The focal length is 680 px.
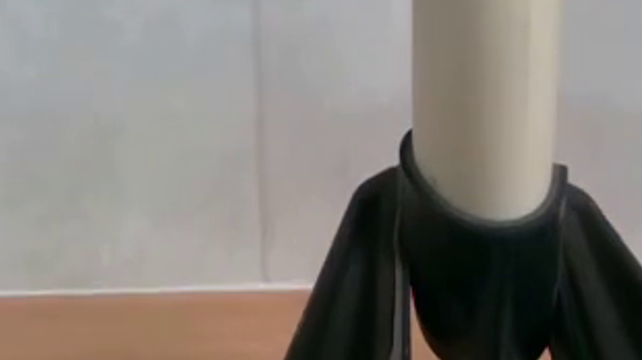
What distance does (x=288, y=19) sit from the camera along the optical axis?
22.05 inches

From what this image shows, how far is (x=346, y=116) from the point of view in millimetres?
590

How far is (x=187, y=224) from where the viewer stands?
27.09 inches

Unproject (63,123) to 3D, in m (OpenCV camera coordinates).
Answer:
(-0.222, -0.048, 0.631)

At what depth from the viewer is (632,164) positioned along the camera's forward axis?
633 mm

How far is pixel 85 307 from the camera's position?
0.70 m

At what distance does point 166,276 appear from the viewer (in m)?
0.73

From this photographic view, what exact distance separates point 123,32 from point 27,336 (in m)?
0.30

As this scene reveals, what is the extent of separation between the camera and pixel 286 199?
657 mm

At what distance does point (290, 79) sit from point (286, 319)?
0.26 meters

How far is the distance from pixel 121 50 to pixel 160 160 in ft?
0.37

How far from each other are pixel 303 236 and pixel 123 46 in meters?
0.24

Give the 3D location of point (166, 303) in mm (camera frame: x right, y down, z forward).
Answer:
(-156, 128, 714)

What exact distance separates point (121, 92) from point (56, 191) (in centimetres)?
12.9

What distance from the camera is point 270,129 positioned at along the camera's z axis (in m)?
0.62

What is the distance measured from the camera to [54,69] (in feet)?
1.95

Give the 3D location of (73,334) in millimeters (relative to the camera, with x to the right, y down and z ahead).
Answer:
(-231, 147, 666)

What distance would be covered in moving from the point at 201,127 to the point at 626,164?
40.6 cm
